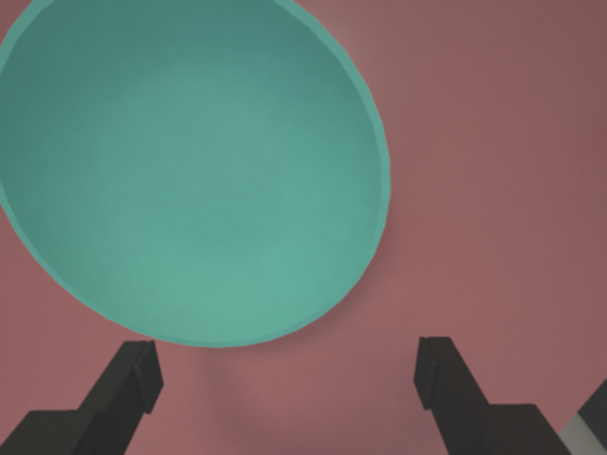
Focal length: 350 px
(1) Give me the difference in range between pixel (429, 436) and pixel (527, 205), the first being farther. Spell it out.
Solution: seven centimetres
(2) Report the depth value at the bowl at (191, 163). Spell it out.
Solution: fourteen centimetres
(3) At what distance from the camera does pixel (7, 154) appear? Spell it out.
Solution: twelve centimetres
(4) What is the distance between the camera and pixel (396, 260)? Spell it out.
Solution: seventeen centimetres
(5) How far is the bowl at (191, 163) from pixel (155, 277)? Spell it out.
Solution: six centimetres
